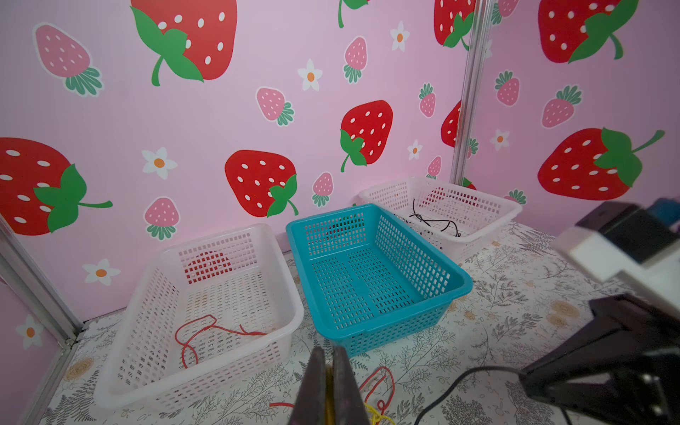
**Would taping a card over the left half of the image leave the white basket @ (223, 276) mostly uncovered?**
no

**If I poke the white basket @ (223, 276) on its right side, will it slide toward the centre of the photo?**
no

